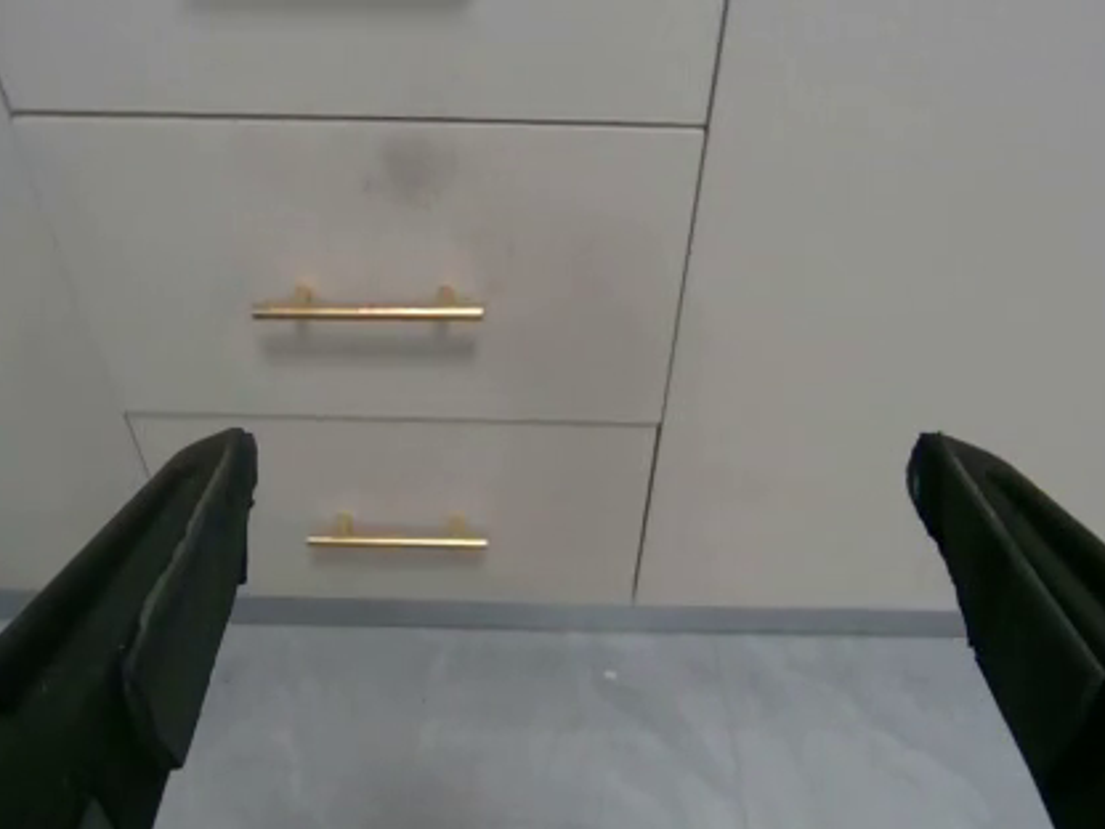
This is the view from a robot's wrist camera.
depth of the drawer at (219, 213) 56.3 cm
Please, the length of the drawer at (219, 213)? 41.7 cm
